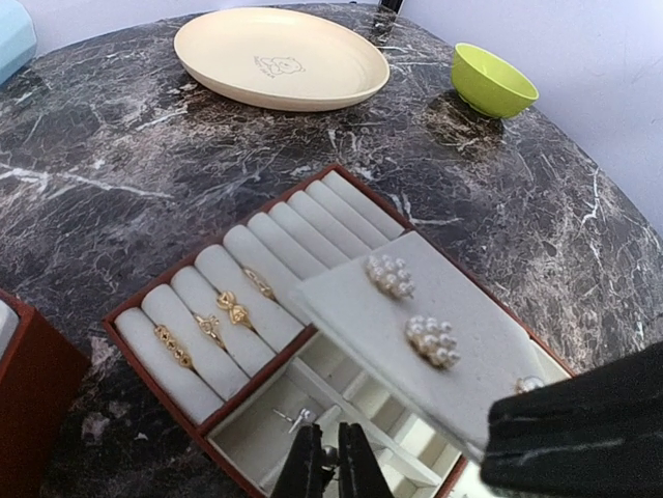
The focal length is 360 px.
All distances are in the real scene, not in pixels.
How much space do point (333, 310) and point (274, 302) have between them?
91 mm

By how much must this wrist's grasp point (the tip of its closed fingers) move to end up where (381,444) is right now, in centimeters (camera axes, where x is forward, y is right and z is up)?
(3.2, 2.1, -2.2)

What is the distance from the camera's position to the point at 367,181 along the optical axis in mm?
243

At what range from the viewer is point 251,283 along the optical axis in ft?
0.497

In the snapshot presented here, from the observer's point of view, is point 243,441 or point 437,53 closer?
point 243,441

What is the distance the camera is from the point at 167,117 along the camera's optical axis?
23.5 centimetres

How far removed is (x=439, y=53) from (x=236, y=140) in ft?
1.260

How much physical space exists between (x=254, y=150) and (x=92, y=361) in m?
0.166

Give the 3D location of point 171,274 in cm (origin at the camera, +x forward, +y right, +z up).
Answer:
(14.5, -6.6, -1.0)

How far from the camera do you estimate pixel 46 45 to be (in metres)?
0.269

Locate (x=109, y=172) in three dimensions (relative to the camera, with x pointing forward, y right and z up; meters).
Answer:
(0.195, -0.136, 0.049)

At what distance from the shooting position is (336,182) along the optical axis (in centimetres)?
20.1

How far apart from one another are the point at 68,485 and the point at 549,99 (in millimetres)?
709

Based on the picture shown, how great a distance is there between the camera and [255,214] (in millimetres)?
175

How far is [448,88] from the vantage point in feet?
1.241

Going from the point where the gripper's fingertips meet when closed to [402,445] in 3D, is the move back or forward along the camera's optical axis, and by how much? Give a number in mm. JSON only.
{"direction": "forward", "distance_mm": 40}

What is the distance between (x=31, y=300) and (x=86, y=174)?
0.294 ft

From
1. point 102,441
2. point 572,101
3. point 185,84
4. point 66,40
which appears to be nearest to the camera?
point 102,441

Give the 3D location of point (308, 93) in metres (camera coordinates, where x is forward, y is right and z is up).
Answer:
(0.282, -0.012, 0.132)

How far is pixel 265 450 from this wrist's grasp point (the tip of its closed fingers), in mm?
45

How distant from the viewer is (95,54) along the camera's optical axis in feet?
0.883

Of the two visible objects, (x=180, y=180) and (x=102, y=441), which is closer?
(x=102, y=441)

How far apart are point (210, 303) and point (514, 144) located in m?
0.357

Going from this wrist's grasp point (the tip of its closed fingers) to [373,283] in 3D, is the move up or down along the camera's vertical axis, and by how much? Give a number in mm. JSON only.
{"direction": "up", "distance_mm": 47}

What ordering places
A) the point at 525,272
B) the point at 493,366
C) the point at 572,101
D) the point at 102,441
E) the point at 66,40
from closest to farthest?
the point at 493,366 < the point at 102,441 < the point at 525,272 < the point at 66,40 < the point at 572,101

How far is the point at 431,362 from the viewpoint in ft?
0.213

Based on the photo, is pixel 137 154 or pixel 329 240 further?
pixel 137 154
